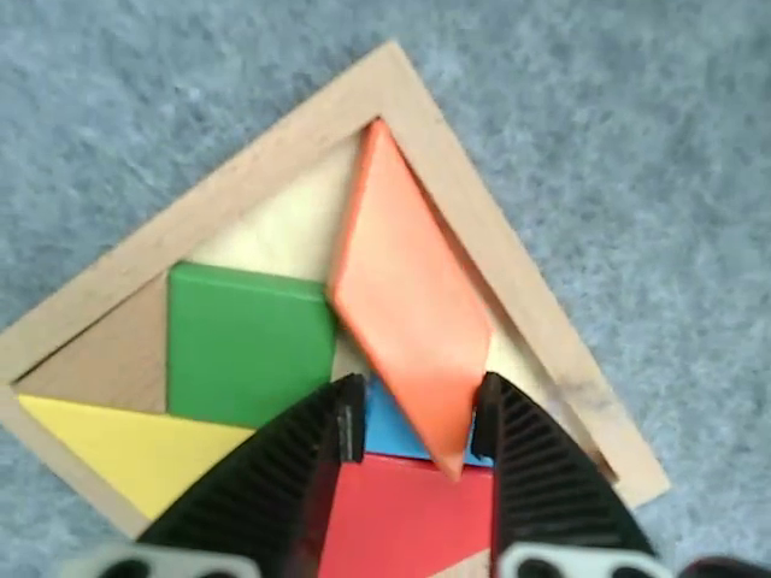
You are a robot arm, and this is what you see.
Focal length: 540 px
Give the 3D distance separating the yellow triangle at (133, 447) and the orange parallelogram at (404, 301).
73 mm
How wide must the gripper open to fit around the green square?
35 mm
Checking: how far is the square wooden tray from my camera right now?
110 mm
